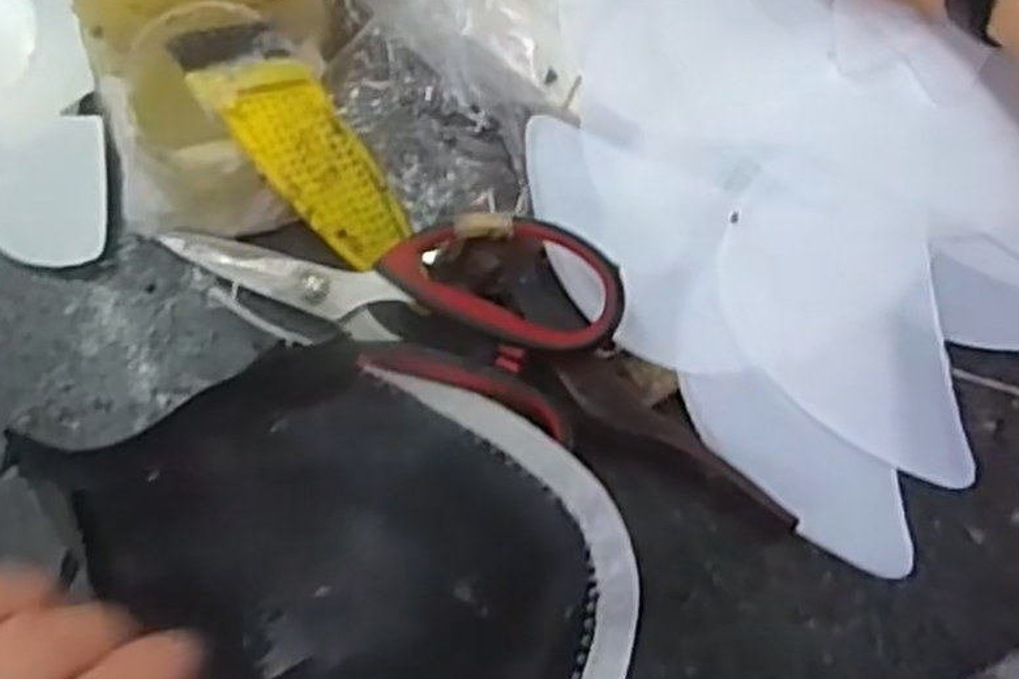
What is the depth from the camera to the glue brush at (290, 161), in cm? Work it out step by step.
Edge pixels: (211, 66), (374, 268)
True span parallel to the image plane: about 10.0 cm
Span in pixels = sqrt((374 - 211)^2 + (268 - 66)^2) = 260 px
Focal length: about 1020 px
Distance = focal length * true span / span in pixels = 1020 * 10.0 / 260 = 39.2 cm
